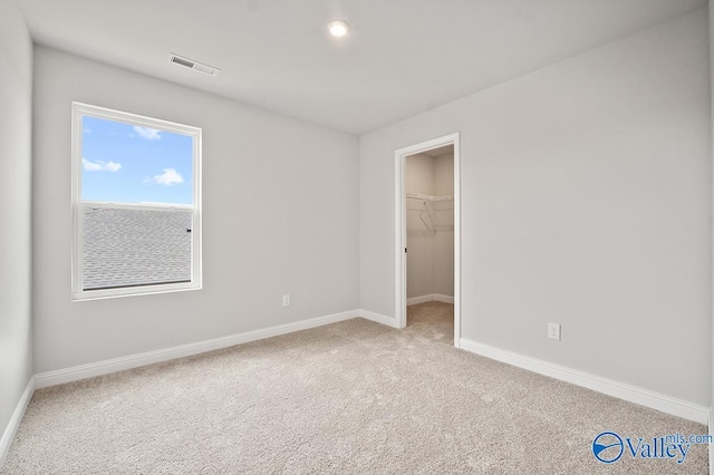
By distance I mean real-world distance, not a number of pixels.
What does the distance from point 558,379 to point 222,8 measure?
347 centimetres

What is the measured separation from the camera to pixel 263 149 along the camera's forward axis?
12.0 ft

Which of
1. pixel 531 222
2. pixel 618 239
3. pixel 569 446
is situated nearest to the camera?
pixel 569 446

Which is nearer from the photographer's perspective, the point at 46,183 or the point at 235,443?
the point at 235,443

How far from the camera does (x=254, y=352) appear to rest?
319cm

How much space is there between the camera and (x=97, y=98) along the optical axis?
8.77 feet

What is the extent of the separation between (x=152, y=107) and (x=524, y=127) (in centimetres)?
320

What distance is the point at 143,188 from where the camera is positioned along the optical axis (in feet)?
9.71

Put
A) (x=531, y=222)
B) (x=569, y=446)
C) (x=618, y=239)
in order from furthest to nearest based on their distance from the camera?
(x=531, y=222) > (x=618, y=239) > (x=569, y=446)

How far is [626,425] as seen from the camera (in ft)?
6.55

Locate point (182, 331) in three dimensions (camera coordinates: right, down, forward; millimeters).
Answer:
(-1596, 862, 3098)

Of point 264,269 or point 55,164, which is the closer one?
point 55,164

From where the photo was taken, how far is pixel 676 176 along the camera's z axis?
2.13m

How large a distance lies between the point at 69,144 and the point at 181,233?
1049mm

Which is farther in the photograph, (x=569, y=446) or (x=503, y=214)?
(x=503, y=214)

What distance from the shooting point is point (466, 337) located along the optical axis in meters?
3.30

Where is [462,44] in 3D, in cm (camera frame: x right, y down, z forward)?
(75, -138, 241)

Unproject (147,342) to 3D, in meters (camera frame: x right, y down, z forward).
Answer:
(-1.79, 0.90, 2.91)

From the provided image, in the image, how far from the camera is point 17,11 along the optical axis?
1.99 meters

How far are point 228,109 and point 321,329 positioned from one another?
2.58 meters

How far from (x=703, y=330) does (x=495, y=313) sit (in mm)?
1335

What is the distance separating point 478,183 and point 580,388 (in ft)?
6.04

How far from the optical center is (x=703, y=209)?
2031 millimetres
